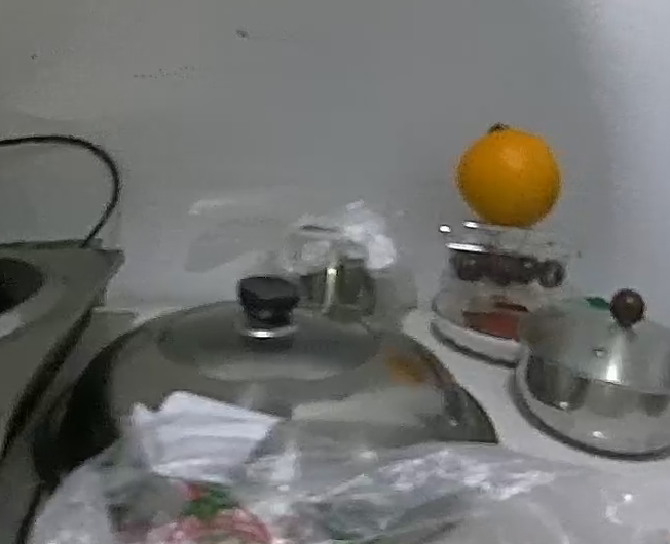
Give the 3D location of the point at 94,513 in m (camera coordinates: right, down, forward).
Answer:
(-0.090, 0.087, 0.208)

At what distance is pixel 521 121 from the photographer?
0.675m

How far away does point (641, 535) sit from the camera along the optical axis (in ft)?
0.817

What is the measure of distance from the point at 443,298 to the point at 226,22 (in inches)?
14.24

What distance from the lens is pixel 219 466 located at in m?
0.274

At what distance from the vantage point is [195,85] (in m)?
0.634

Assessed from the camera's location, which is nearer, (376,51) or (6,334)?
(6,334)

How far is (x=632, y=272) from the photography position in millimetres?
732

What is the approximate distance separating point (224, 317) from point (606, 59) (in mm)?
537

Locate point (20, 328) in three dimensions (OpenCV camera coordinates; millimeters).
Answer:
(-205, 30, 374)

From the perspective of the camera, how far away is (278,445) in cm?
28.7

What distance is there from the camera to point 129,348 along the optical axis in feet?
1.331

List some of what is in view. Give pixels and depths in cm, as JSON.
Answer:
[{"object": "large pan lid", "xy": [268, 355], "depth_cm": 38.9}, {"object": "small lidded steel pot", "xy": [615, 376], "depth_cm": 41.7}]

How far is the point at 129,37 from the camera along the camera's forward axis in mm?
612

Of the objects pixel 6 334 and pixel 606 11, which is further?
pixel 606 11

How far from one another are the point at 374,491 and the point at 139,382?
0.165 meters

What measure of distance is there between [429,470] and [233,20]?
0.516 m

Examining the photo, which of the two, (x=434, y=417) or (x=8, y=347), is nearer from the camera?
(x=8, y=347)
